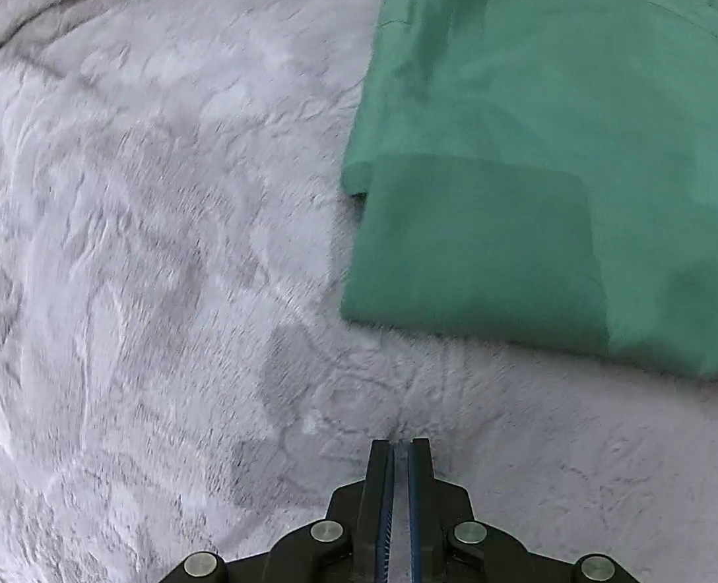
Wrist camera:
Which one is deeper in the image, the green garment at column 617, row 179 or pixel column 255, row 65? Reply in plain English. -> Of pixel column 255, row 65 and the green garment at column 617, row 179, the one sitting further away is pixel column 255, row 65.
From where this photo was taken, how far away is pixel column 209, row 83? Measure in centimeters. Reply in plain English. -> Measured from the camera, pixel column 209, row 83 is 19.1 cm away.
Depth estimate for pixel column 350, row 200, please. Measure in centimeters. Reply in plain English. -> The estimated depth of pixel column 350, row 200 from the camera is 16.8 cm.
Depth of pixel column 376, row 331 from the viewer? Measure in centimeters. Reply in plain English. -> The camera depth at pixel column 376, row 331 is 15.4 cm.
